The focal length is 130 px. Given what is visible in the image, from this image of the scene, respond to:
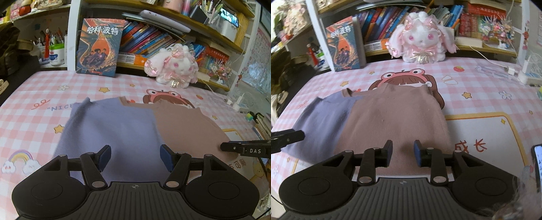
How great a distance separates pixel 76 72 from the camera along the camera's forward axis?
1.507ft

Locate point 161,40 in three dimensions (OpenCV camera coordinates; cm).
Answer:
(12.5, -36.6, 52.2)

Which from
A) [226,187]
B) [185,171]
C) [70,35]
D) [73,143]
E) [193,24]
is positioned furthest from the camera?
[193,24]

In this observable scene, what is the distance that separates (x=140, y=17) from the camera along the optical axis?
412mm

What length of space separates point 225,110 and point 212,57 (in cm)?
34.1

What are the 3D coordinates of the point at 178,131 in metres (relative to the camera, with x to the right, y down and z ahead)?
(0.097, 0.033, 0.275)

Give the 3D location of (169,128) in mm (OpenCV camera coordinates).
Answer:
(76, 27, 273)

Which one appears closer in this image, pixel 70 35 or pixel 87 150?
pixel 87 150

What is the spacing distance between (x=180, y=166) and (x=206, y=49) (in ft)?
2.419

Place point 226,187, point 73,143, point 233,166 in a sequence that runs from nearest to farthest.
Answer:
point 226,187
point 73,143
point 233,166

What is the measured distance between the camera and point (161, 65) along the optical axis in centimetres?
45.7

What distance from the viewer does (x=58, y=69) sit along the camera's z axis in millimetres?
509

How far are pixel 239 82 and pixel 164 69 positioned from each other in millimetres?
599

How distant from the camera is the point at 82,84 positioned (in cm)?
39.7

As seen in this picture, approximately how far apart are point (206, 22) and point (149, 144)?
1.926 feet

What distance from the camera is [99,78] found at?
0.452m

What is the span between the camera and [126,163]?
7.23 inches

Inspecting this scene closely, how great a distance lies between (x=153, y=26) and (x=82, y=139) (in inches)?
21.29

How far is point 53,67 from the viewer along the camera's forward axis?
494 millimetres

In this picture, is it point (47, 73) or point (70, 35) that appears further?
point (47, 73)

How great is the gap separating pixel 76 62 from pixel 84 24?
16.5 centimetres

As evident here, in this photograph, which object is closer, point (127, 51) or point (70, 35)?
point (70, 35)

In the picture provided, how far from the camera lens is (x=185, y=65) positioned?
431 mm
